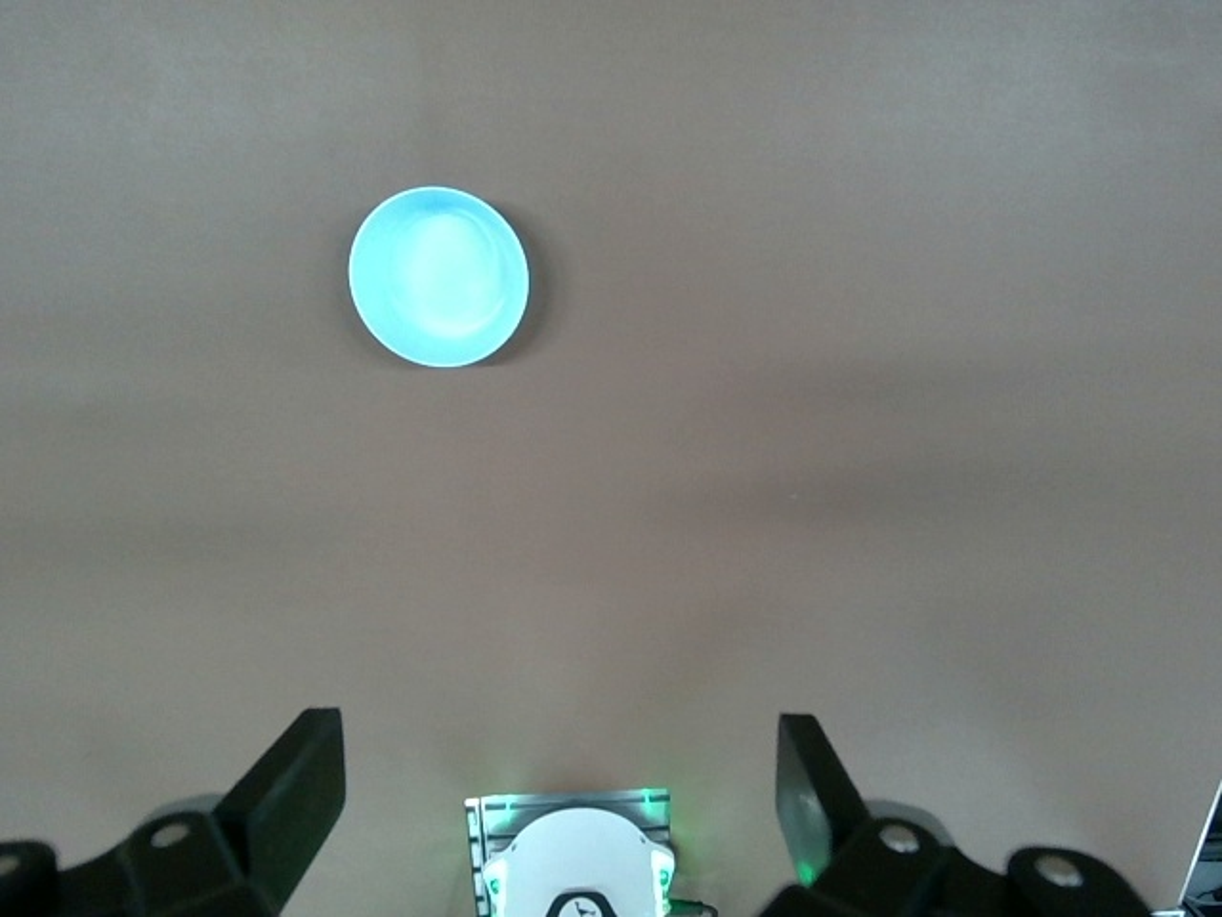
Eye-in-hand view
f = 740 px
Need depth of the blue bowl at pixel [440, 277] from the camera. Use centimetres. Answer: Depth: 53.9 cm.
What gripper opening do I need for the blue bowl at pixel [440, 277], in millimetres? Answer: 120 mm wide.
